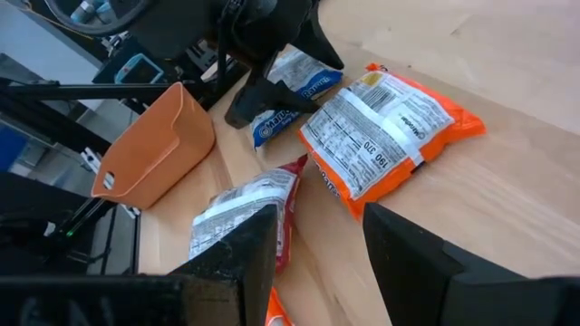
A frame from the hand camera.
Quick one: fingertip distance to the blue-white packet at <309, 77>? Roughly 28.2 centimetres.
